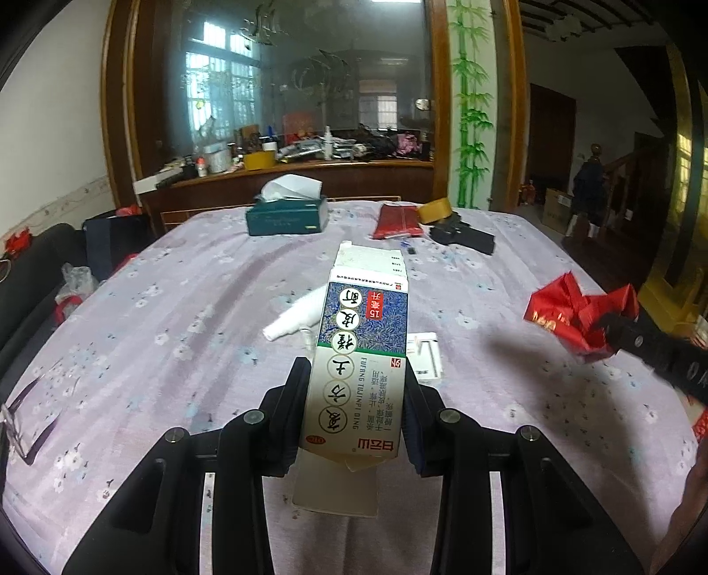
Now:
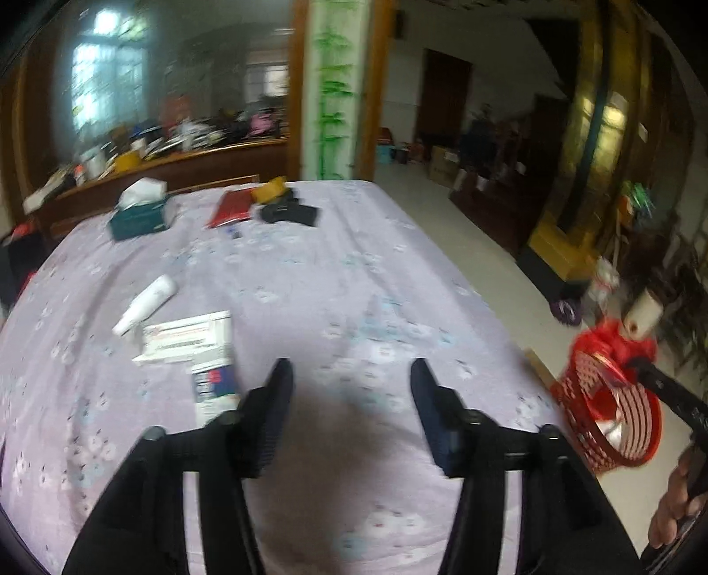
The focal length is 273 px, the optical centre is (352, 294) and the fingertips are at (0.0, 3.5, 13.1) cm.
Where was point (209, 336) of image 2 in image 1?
[418, 360]
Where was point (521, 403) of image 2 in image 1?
[684, 446]
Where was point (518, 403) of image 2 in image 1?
[682, 446]
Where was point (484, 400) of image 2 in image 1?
[663, 442]
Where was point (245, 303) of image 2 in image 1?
[449, 326]
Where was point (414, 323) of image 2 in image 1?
[609, 366]
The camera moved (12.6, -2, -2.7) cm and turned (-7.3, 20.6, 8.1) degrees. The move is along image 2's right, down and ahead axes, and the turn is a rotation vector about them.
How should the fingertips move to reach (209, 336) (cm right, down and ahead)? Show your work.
In image 1: (418, 360)
Lens distortion: too large to triangulate
Depth ~ 24.7 cm
Right of the camera ~ -14.5 cm
Down from the camera ~ 4.3 cm
From the fingertips = (right, down, depth) - fingertips = (-14.5, 4.3, 24.7) - (0.0, 3.5, 13.1) = (-14.5, 0.8, 11.6) cm
Would the fingertips close on that exact spot? no
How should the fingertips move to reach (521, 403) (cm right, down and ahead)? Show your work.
In image 1: (684, 446)
Lens distortion: too large to triangulate
Depth ~ 21.5 cm
Right of the camera ~ 16.6 cm
Down from the camera ~ 10.7 cm
From the fingertips = (right, down, depth) - fingertips = (16.6, 10.7, 21.5) - (0.0, 3.5, 13.1) = (16.6, 7.2, 8.4) cm
Would the fingertips close on that exact spot? no
